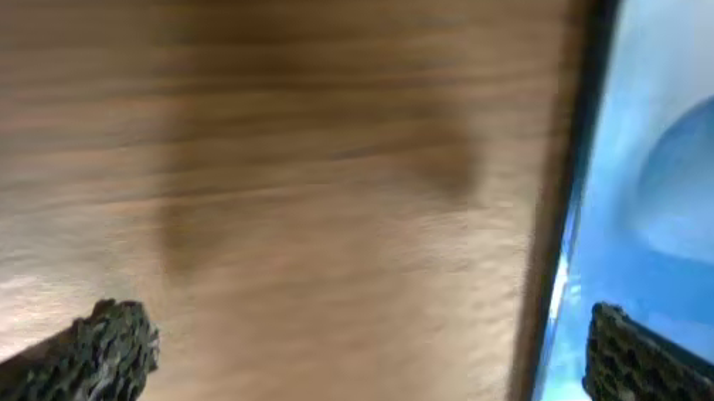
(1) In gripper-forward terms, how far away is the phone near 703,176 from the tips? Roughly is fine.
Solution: The phone near 703,176 is 3 cm ahead.
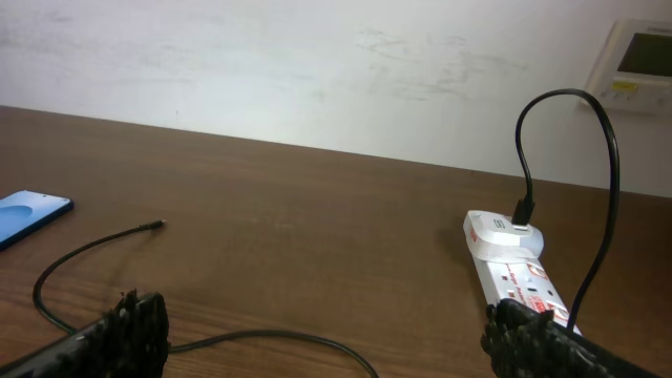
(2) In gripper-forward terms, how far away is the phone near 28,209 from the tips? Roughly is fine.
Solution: The phone near 28,209 is 26 cm ahead.
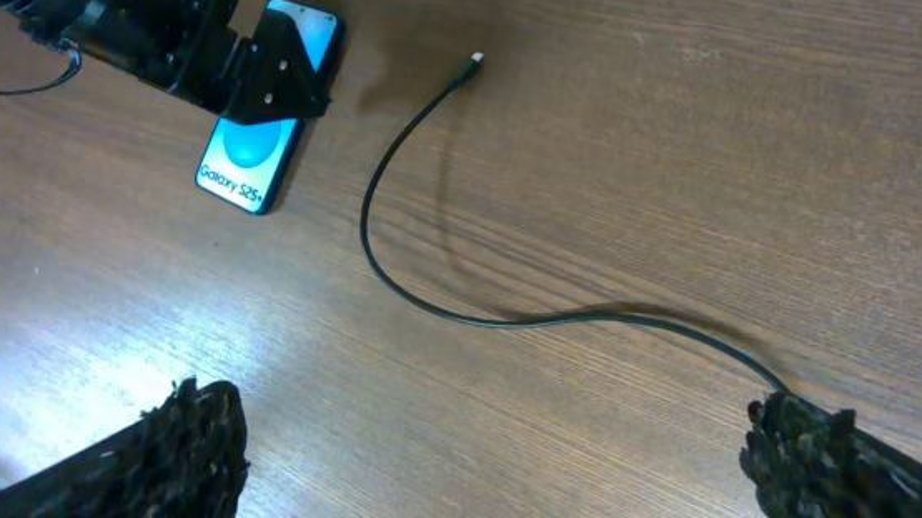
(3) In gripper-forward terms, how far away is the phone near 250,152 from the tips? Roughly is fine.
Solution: The phone near 250,152 is 31 cm ahead.
